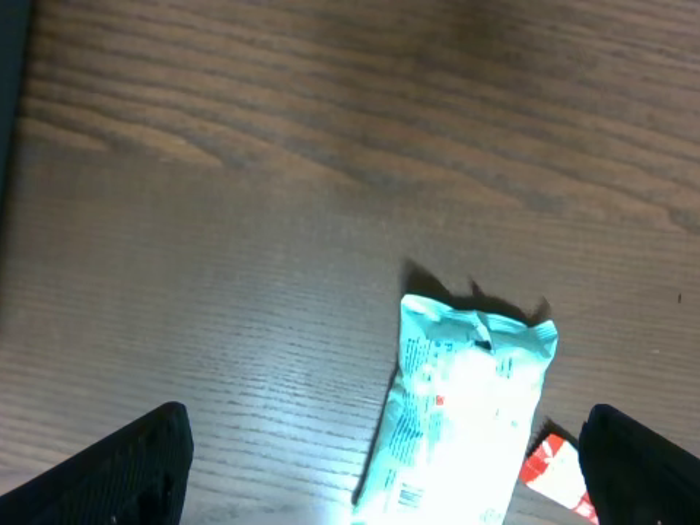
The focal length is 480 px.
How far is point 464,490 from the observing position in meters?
0.243

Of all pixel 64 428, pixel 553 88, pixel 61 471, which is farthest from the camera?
pixel 64 428

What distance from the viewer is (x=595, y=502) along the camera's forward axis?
8.6cm

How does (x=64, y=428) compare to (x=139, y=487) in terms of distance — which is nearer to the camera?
(x=139, y=487)

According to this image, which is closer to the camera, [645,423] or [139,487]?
[139,487]

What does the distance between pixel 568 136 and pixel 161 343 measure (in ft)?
0.808

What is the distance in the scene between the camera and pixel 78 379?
0.882 feet

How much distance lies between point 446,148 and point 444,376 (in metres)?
0.119

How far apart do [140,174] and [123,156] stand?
13 mm

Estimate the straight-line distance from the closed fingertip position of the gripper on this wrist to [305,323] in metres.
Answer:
0.167

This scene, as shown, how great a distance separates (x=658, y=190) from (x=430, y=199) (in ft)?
0.406

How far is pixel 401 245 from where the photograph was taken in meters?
0.254

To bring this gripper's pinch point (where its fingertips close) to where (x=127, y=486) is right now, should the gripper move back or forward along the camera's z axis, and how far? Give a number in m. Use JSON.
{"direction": "back", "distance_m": 0.017}

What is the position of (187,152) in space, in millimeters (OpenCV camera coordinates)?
(-85, -58, 256)

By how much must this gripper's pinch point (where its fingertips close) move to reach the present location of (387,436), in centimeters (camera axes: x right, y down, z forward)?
(1.4, 5.7, 15.1)

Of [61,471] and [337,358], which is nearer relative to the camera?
[61,471]

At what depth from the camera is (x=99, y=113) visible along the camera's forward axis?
25.7cm

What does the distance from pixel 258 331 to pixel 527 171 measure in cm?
16.8

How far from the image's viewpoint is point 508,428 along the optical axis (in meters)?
0.235

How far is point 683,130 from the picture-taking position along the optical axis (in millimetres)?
241

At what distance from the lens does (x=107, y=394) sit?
0.269m

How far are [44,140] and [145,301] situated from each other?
99 mm

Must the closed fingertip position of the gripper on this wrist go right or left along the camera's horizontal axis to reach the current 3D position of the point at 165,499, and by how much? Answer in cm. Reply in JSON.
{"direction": "left", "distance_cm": 4.0}

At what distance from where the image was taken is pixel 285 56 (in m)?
0.250

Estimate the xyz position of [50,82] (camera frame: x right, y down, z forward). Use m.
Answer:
(-0.156, -0.094, 0.257)

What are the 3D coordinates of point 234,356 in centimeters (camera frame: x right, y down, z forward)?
(-6.3, 5.1, 26.3)

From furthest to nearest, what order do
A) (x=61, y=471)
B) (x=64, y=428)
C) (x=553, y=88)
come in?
(x=64, y=428)
(x=553, y=88)
(x=61, y=471)
